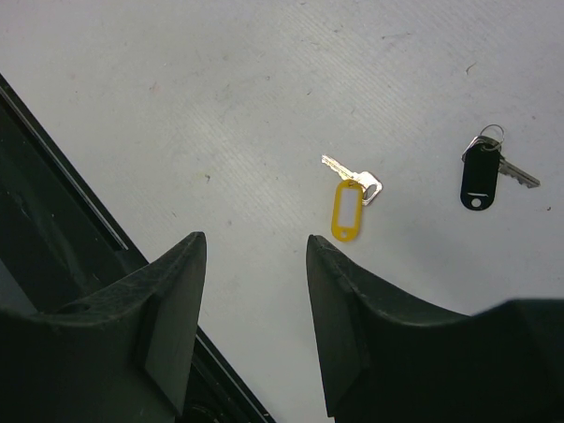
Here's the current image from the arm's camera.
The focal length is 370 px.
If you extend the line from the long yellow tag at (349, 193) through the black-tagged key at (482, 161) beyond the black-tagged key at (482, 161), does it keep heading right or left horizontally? right
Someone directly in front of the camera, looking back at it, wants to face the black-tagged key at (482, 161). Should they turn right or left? left
